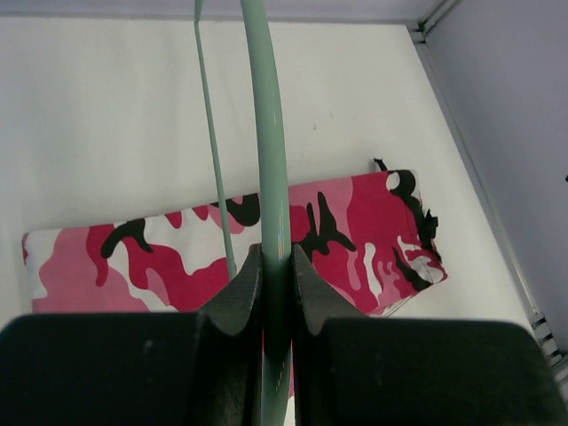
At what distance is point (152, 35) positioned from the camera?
0.504 metres

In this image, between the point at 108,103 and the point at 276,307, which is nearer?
the point at 276,307

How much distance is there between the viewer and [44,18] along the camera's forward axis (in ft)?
1.497

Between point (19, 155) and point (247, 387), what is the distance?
0.455 m

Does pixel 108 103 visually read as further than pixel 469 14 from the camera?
No

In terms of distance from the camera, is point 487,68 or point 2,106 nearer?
point 2,106

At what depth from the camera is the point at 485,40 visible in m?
0.670

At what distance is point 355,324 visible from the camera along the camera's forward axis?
39 millimetres

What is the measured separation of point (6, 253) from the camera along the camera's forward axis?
367mm

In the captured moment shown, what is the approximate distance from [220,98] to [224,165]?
109 mm

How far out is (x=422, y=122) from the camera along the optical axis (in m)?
0.653

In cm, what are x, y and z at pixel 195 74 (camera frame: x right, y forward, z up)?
(-13.1, 51.0, 20.6)

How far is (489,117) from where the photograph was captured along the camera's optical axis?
698 mm

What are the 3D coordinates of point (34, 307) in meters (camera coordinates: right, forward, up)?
(-0.239, 0.328, -0.088)

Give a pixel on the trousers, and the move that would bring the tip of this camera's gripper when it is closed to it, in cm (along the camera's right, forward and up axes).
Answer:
[355,231], offset (10.3, 34.1, -0.5)

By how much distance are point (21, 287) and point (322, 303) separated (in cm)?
40.0

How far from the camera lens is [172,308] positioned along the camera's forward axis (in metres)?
0.383

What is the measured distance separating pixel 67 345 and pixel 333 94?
61.1 centimetres

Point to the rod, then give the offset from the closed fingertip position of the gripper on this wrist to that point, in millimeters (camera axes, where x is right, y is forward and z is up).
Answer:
[271,160], offset (-2, -14, 39)
